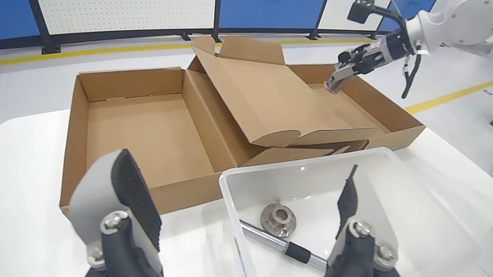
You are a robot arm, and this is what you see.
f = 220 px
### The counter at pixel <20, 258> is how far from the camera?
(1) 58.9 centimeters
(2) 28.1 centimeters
2

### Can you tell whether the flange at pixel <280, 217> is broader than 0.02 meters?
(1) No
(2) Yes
2

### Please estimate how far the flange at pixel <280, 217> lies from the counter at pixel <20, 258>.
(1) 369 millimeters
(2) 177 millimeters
1

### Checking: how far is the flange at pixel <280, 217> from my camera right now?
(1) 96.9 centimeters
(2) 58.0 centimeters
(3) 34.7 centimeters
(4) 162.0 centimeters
3

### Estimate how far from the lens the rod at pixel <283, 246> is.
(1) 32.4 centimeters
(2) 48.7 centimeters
1

